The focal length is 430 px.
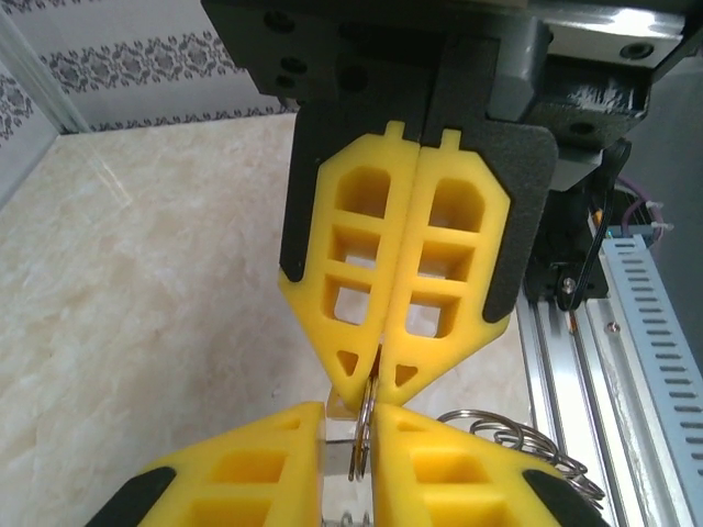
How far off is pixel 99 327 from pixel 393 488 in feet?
1.612

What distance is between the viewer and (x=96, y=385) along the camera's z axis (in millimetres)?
424

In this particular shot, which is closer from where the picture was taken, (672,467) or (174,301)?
(672,467)

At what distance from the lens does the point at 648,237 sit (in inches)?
16.61

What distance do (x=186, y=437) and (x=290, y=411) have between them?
0.339 m

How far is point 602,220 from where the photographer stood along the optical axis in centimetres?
36.2

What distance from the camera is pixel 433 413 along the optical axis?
35.4cm

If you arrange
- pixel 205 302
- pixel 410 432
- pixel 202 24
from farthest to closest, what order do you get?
1. pixel 202 24
2. pixel 205 302
3. pixel 410 432

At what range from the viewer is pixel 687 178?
0.457 m

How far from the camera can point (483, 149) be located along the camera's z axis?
0.087 meters

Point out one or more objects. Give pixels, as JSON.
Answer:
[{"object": "keyring", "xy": [516, 440]}]

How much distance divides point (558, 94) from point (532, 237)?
3.9 centimetres

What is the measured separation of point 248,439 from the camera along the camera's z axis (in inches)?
2.92

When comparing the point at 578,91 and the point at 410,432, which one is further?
the point at 578,91

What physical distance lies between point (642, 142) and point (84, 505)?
2.222ft

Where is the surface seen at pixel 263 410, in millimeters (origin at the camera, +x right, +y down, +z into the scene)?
(-71, 126, 380)

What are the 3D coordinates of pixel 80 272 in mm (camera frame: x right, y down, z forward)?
(-323, 7, 526)

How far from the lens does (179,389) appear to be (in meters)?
0.406
